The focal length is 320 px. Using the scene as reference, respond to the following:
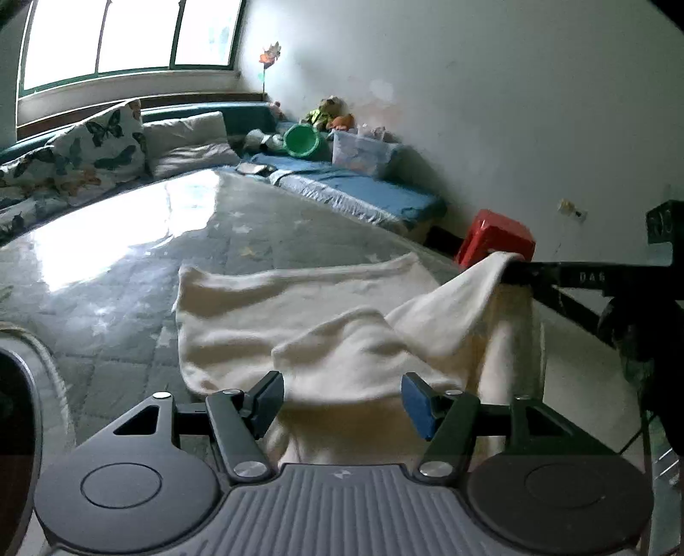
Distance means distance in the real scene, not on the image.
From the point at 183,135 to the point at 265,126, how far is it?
2.467ft

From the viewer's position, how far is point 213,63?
2.074m

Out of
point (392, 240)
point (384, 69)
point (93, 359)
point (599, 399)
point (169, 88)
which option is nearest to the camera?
point (93, 359)

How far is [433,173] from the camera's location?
178.7 centimetres

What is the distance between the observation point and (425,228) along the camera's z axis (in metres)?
1.690

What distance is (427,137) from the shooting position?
5.586 feet

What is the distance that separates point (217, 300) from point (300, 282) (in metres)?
0.095

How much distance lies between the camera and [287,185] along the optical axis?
5.156 feet

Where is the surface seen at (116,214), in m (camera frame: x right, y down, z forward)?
(-0.353, -0.131, 0.383)

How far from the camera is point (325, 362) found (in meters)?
0.199

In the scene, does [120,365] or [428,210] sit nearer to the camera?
[120,365]

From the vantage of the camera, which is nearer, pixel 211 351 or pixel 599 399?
pixel 211 351

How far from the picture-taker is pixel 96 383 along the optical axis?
0.584ft

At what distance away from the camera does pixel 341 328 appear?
21.8 cm

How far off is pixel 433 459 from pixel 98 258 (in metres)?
0.400

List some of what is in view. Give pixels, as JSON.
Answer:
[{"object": "clear storage box", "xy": [364, 152]}]

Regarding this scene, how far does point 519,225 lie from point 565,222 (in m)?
0.430

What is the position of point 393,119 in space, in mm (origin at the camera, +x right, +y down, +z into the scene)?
(304, -1147, 1765)
